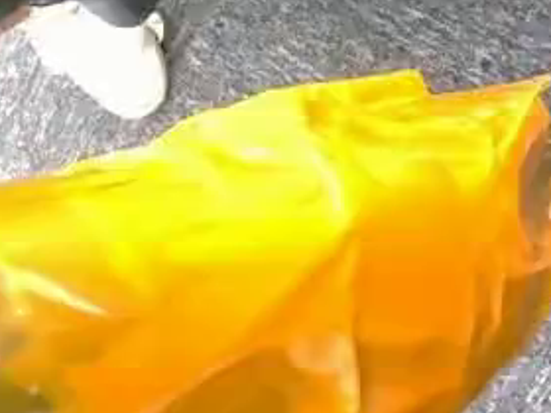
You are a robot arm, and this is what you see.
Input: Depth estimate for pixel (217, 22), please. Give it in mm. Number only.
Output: 1060
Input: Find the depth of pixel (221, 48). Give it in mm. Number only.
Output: 1048
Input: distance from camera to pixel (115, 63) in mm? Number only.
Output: 1050
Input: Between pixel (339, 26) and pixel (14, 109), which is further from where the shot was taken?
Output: pixel (14, 109)
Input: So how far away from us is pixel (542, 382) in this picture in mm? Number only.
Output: 750
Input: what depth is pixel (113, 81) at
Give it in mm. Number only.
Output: 1063
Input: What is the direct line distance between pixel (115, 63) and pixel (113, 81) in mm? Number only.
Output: 25
